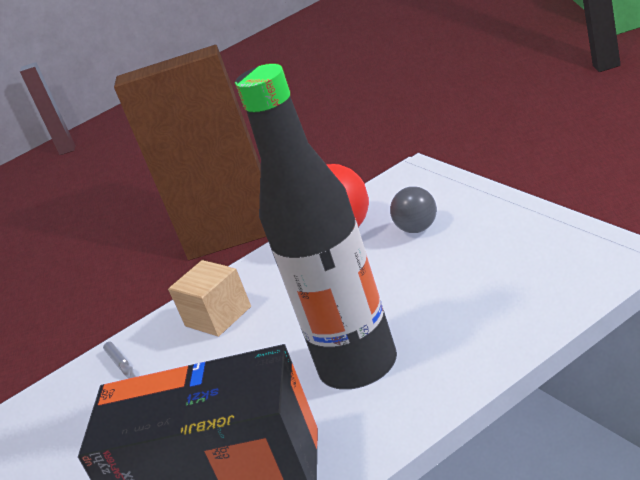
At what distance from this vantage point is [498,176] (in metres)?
2.76

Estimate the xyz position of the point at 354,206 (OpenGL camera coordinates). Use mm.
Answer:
(29, 29, -826)

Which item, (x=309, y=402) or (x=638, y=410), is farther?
(x=638, y=410)

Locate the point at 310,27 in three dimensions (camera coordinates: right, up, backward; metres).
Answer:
(-0.042, 0.945, -4.310)

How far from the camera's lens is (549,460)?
87.5cm

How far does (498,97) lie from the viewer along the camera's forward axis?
3187mm

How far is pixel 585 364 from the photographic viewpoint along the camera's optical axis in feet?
2.83

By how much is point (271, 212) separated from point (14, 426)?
30.1 cm

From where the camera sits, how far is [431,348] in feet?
2.28

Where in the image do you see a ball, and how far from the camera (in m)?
(413,209), 0.804 m

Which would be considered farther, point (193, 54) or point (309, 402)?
point (193, 54)

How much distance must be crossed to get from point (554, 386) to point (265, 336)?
1.047 ft

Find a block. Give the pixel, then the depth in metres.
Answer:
[210,297], 0.769 metres

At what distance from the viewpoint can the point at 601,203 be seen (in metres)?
2.50

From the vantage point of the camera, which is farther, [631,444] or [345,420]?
[631,444]

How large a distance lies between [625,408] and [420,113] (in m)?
2.48

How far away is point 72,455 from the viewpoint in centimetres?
71.0

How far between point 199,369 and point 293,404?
6.6cm

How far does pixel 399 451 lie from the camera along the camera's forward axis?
0.62 meters
